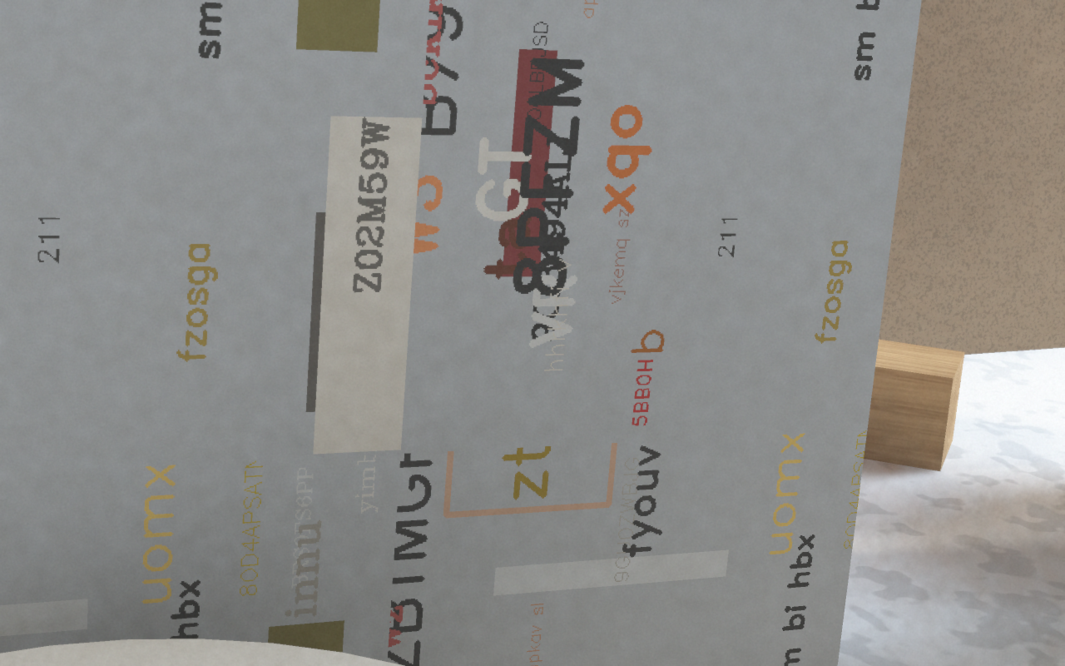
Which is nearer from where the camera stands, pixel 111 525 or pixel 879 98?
pixel 111 525

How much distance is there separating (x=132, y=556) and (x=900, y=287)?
0.910ft

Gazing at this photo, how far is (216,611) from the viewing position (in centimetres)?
23.2

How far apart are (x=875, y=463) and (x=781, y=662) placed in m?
0.123

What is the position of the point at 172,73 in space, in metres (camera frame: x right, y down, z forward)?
(-0.041, -0.029, 0.213)

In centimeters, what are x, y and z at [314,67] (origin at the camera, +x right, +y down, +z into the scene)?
(-2.5, -3.1, 22.0)

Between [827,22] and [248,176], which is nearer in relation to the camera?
[248,176]

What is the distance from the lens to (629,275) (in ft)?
0.795

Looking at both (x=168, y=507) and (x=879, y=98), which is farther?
(x=879, y=98)

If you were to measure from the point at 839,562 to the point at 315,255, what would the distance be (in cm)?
9.1

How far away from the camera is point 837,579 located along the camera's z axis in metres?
0.267

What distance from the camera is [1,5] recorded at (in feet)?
0.671

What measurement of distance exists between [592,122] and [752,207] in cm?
2.6

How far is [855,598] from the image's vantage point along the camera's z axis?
310 mm

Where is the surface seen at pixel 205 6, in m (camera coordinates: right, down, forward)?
(-0.037, -0.037, 0.213)

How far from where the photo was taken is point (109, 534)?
22.4 cm

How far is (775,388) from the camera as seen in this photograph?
255mm

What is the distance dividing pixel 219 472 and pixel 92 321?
25 mm

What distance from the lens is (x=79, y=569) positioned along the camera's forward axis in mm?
224

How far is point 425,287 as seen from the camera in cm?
23.2

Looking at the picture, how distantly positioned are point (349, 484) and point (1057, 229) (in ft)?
0.977
